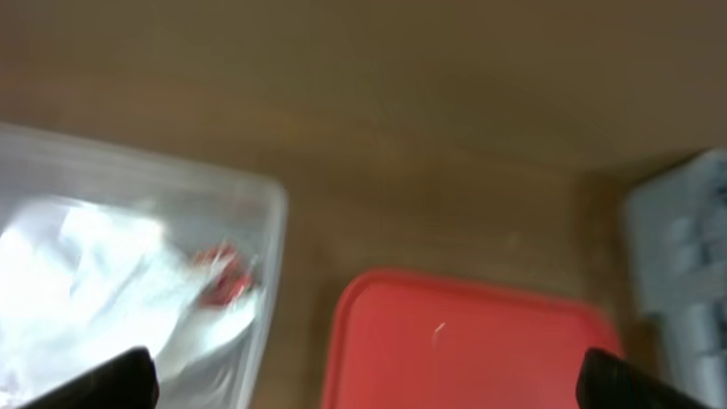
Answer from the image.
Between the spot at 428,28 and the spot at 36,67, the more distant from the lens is the spot at 36,67.
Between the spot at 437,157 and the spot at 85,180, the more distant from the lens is the spot at 437,157.
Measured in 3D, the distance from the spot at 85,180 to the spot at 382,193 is 11.2 in.
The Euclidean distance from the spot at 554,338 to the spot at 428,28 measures 12.9 in.
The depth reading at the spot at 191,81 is 18.1 in.
